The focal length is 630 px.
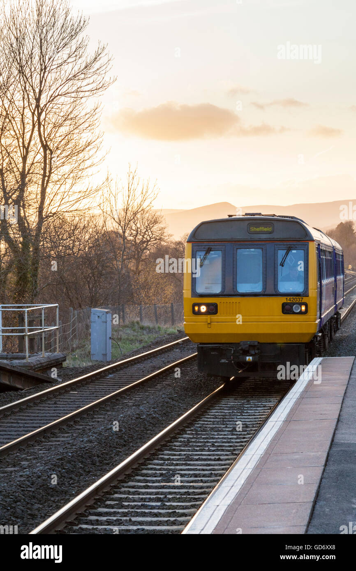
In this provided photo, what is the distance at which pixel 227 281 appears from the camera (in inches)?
467

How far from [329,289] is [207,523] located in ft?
39.4

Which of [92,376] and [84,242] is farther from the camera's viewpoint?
[84,242]

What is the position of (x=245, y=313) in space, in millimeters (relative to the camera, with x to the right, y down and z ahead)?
(1263, 518, 11734)

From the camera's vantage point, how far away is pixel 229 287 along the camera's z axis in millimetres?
11812

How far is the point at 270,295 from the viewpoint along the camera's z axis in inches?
459

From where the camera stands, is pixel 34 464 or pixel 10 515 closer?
pixel 10 515

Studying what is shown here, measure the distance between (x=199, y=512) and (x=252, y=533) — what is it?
0.68m

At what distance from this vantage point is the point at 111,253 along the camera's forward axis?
3441 centimetres

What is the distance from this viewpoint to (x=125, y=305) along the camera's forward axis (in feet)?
94.2

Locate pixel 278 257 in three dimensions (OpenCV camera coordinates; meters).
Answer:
(1.88, -0.53, 11.78)

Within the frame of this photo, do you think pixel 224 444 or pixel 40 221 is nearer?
pixel 224 444

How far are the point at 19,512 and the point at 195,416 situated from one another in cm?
463

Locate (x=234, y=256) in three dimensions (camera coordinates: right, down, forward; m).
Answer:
(1.08, -0.56, 11.93)

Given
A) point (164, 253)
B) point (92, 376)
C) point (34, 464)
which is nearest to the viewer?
point (34, 464)

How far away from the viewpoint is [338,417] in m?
8.36

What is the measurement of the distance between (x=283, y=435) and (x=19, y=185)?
1823cm

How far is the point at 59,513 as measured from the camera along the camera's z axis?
5.67 m

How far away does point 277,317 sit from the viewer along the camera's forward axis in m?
11.6

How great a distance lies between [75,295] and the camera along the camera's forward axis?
3070cm

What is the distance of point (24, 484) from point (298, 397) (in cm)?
499

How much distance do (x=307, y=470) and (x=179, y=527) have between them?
142 cm

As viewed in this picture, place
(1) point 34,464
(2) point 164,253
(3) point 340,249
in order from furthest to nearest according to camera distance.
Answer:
1. (2) point 164,253
2. (3) point 340,249
3. (1) point 34,464
